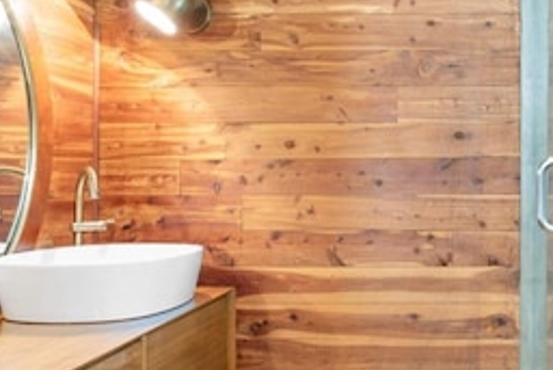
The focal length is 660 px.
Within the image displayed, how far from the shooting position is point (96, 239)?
2306 millimetres

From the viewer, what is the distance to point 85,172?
6.87 feet

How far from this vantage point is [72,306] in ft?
5.17

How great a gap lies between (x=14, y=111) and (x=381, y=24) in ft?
3.58

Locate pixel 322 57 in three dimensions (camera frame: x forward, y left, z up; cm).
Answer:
(218, -16, 41)

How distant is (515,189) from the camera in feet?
6.61

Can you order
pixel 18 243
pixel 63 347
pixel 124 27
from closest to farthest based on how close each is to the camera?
pixel 63 347, pixel 18 243, pixel 124 27

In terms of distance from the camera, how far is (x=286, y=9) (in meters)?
2.21

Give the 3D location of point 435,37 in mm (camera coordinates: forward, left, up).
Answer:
(2090, -520, 476)

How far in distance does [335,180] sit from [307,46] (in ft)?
1.46

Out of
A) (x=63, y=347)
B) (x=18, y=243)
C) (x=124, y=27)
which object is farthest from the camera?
(x=124, y=27)

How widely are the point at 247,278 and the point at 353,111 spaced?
0.65 meters

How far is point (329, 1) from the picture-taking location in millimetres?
2178

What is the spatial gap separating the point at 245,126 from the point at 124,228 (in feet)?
1.73

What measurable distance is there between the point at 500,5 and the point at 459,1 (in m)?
0.13

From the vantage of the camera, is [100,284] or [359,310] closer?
[100,284]

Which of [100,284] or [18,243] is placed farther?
[18,243]

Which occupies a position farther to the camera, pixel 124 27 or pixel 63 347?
pixel 124 27

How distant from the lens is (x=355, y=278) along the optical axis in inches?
84.1

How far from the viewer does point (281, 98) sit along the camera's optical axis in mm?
2206

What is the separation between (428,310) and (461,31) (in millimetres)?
914

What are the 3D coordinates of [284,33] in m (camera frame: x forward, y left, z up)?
(2.21, -0.04, 0.49)

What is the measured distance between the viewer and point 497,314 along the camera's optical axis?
2.02 meters
